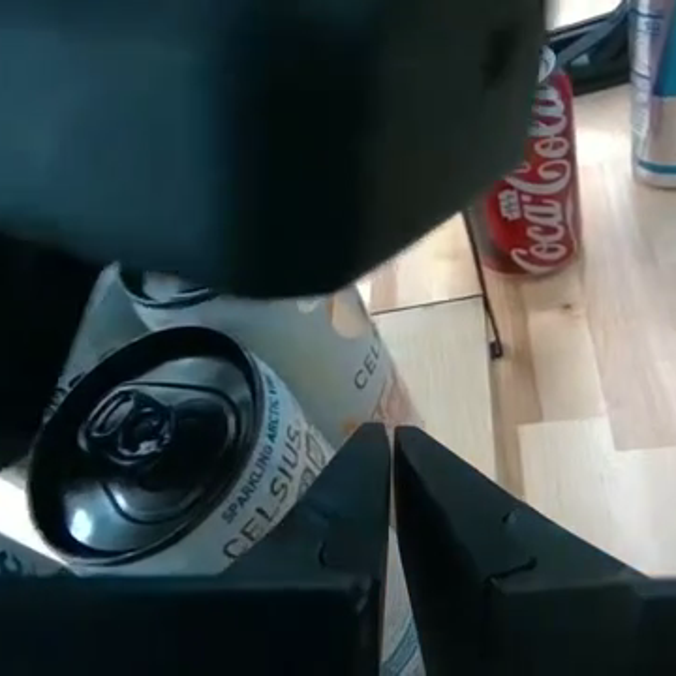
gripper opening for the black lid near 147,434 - 0.052 m
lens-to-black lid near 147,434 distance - 0.123 m
